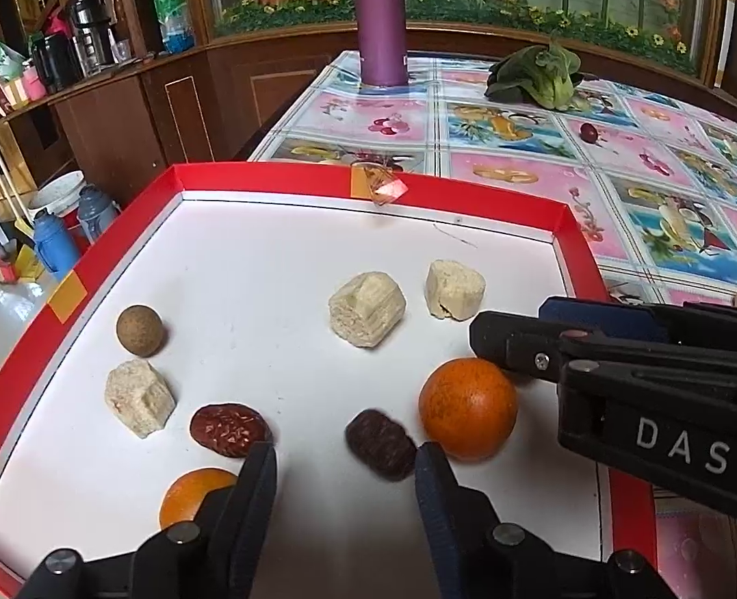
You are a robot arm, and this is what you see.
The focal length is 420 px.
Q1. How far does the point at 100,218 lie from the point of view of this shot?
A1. 1291 millimetres

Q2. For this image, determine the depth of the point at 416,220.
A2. 252 millimetres

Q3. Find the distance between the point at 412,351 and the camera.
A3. 176 millimetres

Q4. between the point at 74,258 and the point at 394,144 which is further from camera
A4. the point at 74,258

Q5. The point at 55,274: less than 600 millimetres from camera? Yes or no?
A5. no

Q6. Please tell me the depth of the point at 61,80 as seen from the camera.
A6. 1077 millimetres

